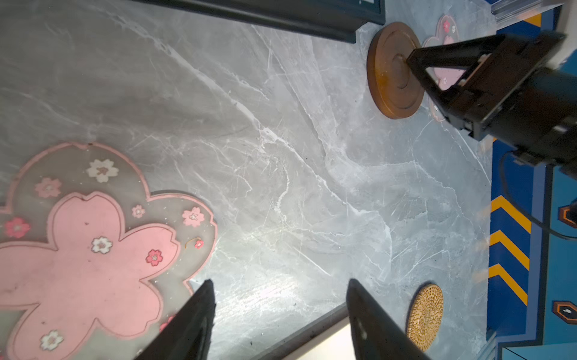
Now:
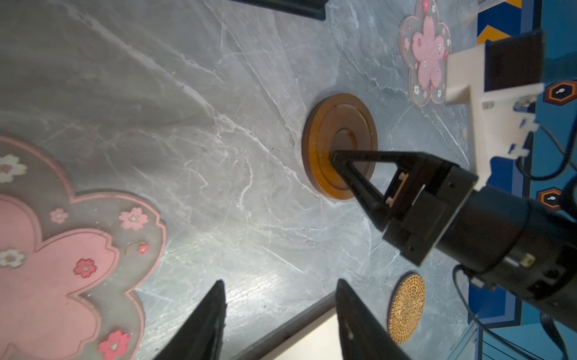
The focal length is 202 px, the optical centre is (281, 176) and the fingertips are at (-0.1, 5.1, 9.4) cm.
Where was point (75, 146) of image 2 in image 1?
[152, 153]
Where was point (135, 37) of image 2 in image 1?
[202, 62]
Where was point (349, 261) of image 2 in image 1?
[371, 267]
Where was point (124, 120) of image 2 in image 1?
[190, 132]
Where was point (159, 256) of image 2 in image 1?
[210, 251]
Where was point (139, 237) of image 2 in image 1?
[196, 233]
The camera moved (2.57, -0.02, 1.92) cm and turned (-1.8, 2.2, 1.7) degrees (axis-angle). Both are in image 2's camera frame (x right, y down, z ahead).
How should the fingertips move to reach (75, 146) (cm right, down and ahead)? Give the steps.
Match in image 1: (152, 153)
Lens distortion: small
Without the rotation = (152, 153) rotated by (1.8, -2.2, -1.7) degrees = (140, 150)
Shift in x = 140 - 75 = 65 px
Pixels from centre = 140 - 281 = -141 px
Depth = (focal length * move right - pixels from centre * move ahead) / shift = (202 * 2.57 - (-141) * 1.92) / 65 = (519.14 - (-270.72)) / 65 = 789.86 / 65 = 12.2 cm
Right of the camera = (x - centre x) * depth / focal length = (75 - 281) * 12.2 / 202 = -12.4 cm
Down from the camera = (y - centre y) * depth / focal length = (146 - 176) * 12.2 / 202 = -1.8 cm
Offset = (right, down, depth) - fingertips = (-12.4, -1.8, 12.2) - (-0.1, 5.1, 9.4) = (-12.3, -6.9, 2.8) cm
Between the fingers? no
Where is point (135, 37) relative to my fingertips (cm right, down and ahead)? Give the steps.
Match in image 1: (202, 62)
Lens distortion: small
Without the rotation = (202, 62) rotated by (1.8, -2.2, -1.7) degrees = (188, 54)
Shift in x = 188 - 135 = 53 px
Pixels from centre = 188 - 281 = -93 px
Depth = (focal length * move right - pixels from centre * move ahead) / shift = (202 * 2.57 - (-93) * 1.92) / 53 = (519.14 - (-178.56)) / 53 = 697.7 / 53 = 13.2 cm
Right of the camera: about -9.5 cm
Down from the camera: about -8.5 cm
Offset = (right, down, depth) - fingertips = (-9.5, -8.5, 13.2) - (-0.1, 5.1, 9.4) = (-9.4, -13.6, 3.8) cm
Between the fingers? no
